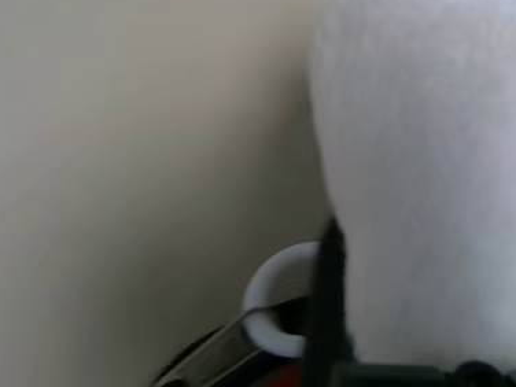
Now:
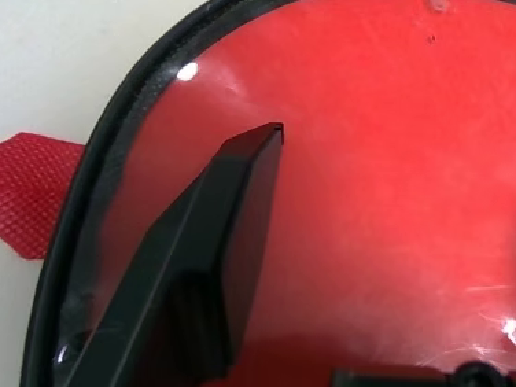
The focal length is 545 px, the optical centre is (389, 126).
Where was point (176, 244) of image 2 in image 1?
on the gripper
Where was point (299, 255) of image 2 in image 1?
out of view
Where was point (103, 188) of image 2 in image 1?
out of view
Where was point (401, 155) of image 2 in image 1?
out of view
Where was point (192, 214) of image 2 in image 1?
on the gripper
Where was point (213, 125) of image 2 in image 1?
out of view
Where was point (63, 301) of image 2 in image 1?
out of view
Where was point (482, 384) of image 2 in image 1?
on the gripper
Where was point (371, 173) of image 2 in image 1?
out of view
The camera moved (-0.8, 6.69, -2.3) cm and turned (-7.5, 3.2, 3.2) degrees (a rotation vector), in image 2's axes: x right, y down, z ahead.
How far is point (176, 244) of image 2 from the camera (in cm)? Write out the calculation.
In image 1: it moves with the camera, so can't triangulate
Depth by eye ~ 7.9 cm
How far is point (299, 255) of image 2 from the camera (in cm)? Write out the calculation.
In image 1: out of view, so can't triangulate
Depth by eye ~ 13.0 cm
